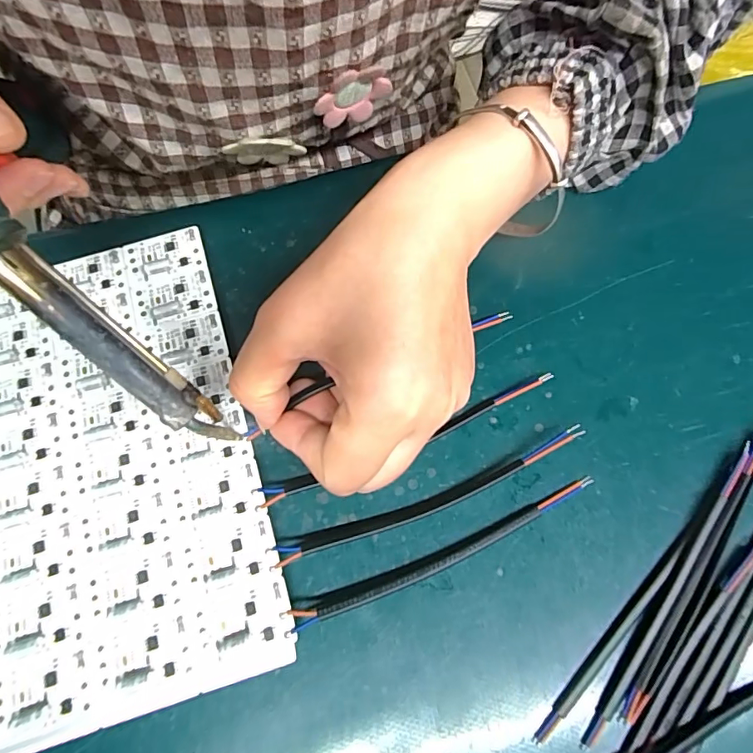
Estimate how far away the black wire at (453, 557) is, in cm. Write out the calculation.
Endpoints: (290, 615), (591, 483)
True span: about 14.0 cm
Apparent span = sqrt((591 - 290)^2 + (615 - 483)^2) = 329 px
Focal length: about 470 px
Distance = focal length * true span / apparent span = 470 * 14.0 / 329 = 20.0 cm
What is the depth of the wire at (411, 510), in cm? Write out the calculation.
Endpoints: (279, 554), (584, 434)
True span: about 14.2 cm
Apparent span = sqrt((584 - 279)^2 + (554 - 434)^2) = 328 px
Distance = focal length * true span / apparent span = 470 * 14.2 / 328 = 20.3 cm
